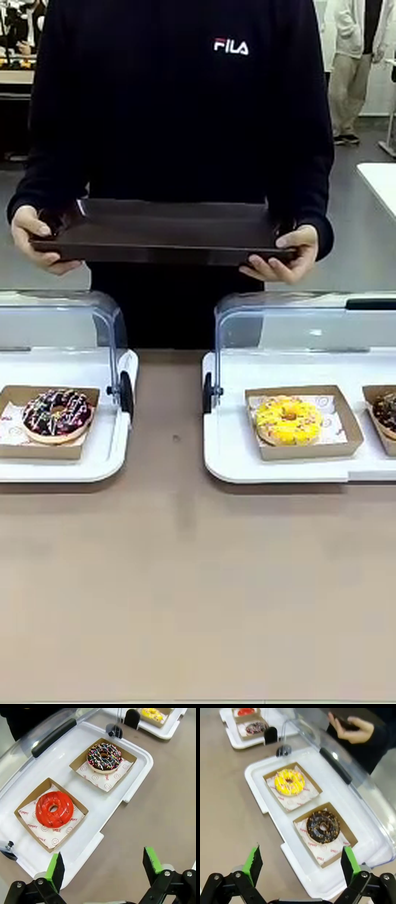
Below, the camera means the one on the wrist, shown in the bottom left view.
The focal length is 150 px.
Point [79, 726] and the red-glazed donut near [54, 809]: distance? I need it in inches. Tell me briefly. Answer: Taking depth into account, point [79, 726] and the red-glazed donut near [54, 809] are 12.2 in apart.
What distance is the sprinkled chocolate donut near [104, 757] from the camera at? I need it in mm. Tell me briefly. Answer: In this image, the depth of the sprinkled chocolate donut near [104, 757] is roughly 394 mm.
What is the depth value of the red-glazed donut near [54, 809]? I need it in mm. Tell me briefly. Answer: The red-glazed donut near [54, 809] is at a depth of 343 mm.
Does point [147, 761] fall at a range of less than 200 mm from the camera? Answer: no
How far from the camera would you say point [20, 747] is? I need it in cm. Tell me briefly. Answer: In camera coordinates, point [20, 747] has a depth of 21.1 cm.
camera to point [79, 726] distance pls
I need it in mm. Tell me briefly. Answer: In this image, the depth of point [79, 726] is roughly 463 mm.
